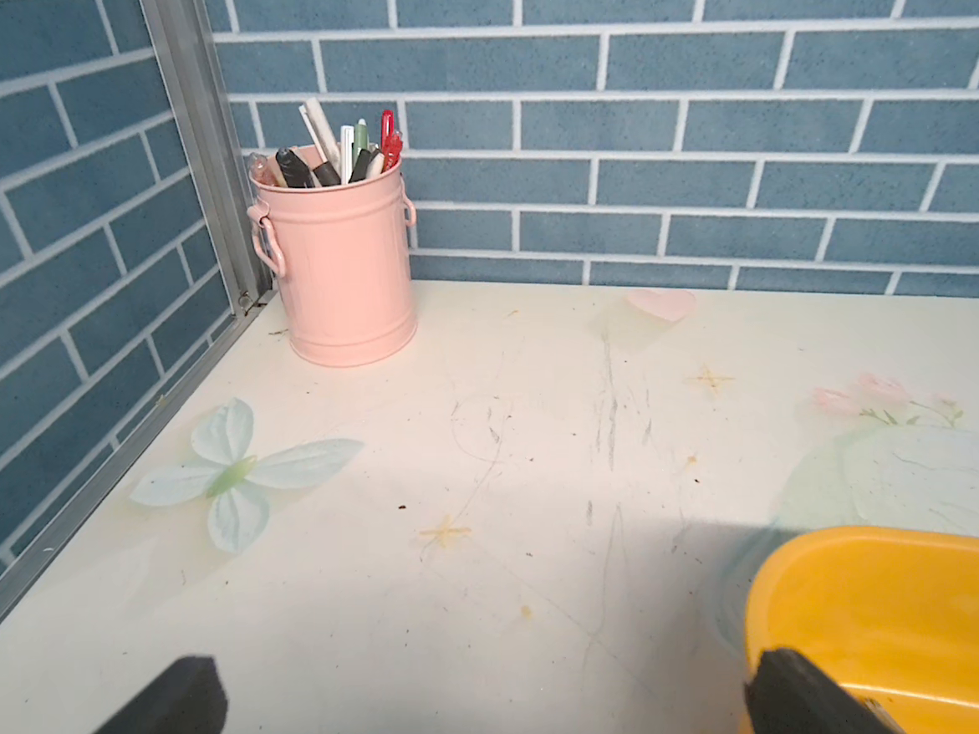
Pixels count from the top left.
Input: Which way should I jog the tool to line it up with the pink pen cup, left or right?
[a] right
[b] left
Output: b
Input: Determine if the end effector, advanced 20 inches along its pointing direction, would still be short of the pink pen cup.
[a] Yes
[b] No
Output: b
